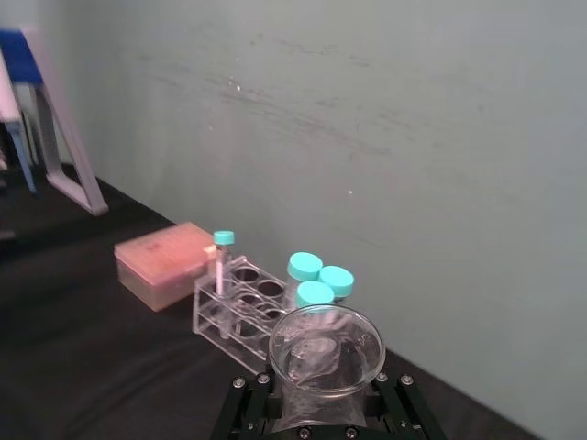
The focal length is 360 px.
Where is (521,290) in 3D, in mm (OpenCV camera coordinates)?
(377, 115, 591)

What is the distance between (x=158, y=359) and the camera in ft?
1.246

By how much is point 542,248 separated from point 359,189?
31.5 centimetres

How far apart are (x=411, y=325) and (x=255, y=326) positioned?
1.495 ft

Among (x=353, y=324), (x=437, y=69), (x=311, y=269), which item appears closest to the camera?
(x=353, y=324)

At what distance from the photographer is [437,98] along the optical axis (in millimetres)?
575

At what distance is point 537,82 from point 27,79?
2.350ft

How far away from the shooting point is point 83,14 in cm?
104.2

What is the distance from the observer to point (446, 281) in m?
0.661

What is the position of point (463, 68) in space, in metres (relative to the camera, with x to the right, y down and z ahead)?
(0.258, -0.231, 0.542)

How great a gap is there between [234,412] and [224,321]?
287 mm

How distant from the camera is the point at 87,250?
20.52 inches

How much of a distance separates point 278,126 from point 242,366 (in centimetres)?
52.3

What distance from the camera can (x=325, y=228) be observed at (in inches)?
30.74

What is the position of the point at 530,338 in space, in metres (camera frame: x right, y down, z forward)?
(0.403, 0.201, 0.606)

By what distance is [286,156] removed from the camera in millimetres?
781

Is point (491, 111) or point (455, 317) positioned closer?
point (491, 111)

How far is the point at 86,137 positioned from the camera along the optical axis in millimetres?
1252

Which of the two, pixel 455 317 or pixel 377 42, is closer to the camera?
pixel 377 42

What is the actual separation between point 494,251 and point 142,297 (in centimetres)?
54.4

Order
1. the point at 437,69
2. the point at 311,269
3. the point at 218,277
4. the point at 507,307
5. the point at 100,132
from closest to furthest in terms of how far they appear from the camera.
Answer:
the point at 311,269 < the point at 218,277 < the point at 437,69 < the point at 507,307 < the point at 100,132

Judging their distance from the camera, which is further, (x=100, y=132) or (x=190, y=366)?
(x=100, y=132)

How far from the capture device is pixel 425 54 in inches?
22.30
